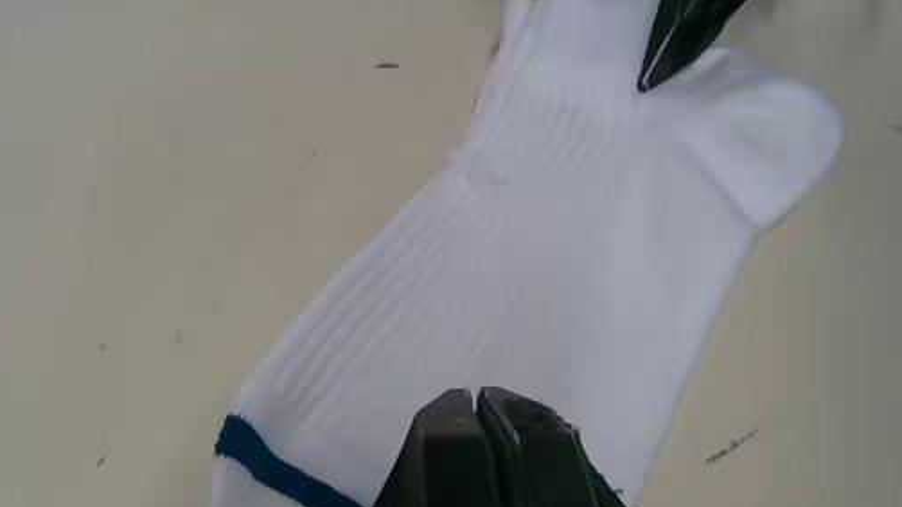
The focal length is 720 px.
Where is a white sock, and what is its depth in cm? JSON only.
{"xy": [559, 270], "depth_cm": 17.0}
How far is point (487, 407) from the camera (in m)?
0.09
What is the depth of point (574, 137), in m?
0.20
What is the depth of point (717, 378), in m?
0.16
